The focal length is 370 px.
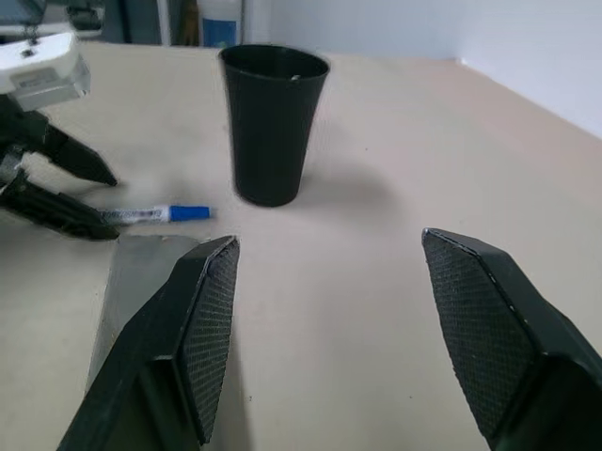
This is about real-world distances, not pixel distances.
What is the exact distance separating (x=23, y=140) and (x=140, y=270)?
11.0 centimetres

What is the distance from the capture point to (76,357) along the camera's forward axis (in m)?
0.201

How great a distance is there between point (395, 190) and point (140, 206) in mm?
235

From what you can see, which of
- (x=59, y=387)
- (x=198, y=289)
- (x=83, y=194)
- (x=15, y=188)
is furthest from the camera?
(x=83, y=194)

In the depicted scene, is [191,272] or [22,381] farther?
[22,381]

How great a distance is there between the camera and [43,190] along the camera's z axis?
24.6 centimetres

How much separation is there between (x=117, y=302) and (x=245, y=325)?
0.074m

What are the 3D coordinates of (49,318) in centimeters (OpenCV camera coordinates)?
(-14.8, 5.6, 21.8)

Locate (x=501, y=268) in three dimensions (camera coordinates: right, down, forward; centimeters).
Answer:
(4.0, 0.9, 7.2)

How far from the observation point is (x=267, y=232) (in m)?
0.300

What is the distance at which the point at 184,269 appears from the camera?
7.6 cm

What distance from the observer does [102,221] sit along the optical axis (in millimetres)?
269

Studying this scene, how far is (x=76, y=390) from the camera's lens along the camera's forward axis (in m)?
0.187

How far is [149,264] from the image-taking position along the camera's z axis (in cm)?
22.6

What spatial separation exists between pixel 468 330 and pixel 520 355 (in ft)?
0.051

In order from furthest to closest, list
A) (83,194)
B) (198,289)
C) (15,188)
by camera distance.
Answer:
1. (83,194)
2. (15,188)
3. (198,289)

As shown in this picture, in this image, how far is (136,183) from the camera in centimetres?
33.0

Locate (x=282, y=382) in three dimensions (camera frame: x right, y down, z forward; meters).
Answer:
(-0.009, 0.086, 0.202)

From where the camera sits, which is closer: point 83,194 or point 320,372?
point 320,372

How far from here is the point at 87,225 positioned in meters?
0.261

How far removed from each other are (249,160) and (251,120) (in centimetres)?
3.5

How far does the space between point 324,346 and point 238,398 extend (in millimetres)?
58

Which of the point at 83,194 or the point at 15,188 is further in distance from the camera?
the point at 83,194
